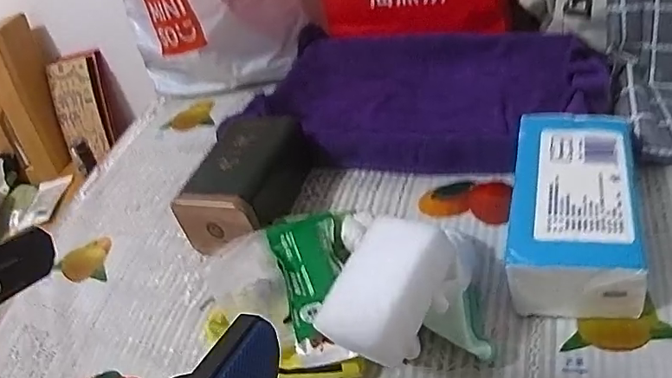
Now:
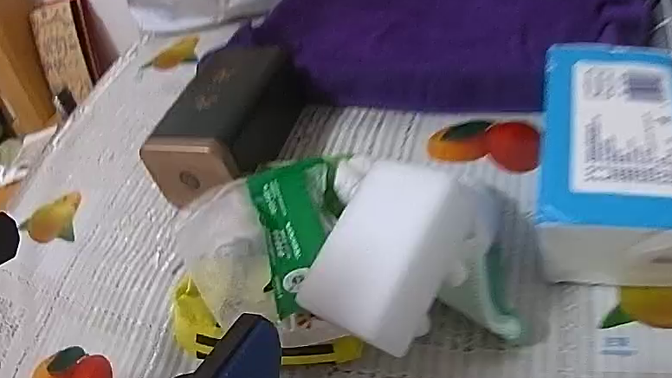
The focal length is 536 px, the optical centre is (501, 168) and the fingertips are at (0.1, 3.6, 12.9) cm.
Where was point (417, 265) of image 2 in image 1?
[408, 297]
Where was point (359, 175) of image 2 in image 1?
[362, 228]
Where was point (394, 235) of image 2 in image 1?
[390, 274]
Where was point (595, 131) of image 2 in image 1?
[556, 189]
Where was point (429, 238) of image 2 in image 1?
[418, 275]
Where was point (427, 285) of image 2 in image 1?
[416, 312]
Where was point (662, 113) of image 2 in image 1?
[613, 172]
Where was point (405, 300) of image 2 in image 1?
[399, 325]
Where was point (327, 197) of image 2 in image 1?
[335, 245]
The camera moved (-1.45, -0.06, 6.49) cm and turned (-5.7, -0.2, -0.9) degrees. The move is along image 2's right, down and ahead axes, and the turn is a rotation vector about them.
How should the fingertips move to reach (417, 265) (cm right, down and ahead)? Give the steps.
In image 1: (408, 297)
Lens distortion: too large to triangulate
Estimated depth: about 21.3 cm
Right of the camera = (x - centre x) * depth / focal length = (417 - 501) * 21.3 / 536 = -3.3 cm
Down from the camera = (y - centre y) * depth / focal length = (265 - 168) * 21.3 / 536 = 3.9 cm
Offset = (right, down, depth) - fingertips = (-3.3, 3.9, 21.3) - (0.1, 3.6, 12.9) = (-3.4, 0.3, 8.4) cm
Between the fingers? no
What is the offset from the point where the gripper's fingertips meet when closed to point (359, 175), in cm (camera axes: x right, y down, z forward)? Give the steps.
In image 1: (362, 228)
Lens distortion: small
Corrected for the turn = (362, 228) rotated by (5.7, 0.2, 0.9) degrees = (364, 172)
Parallax in x = 364 - 359 = 5 px, too small to triangulate
Estimated depth: about 31.0 cm
Right of the camera: about -8.4 cm
Down from the camera: about 0.4 cm
Offset = (right, down, depth) - fingertips = (-8.4, 0.4, 31.0) - (0.1, 3.6, 12.9) = (-8.5, -3.2, 18.1) cm
Between the fingers? no
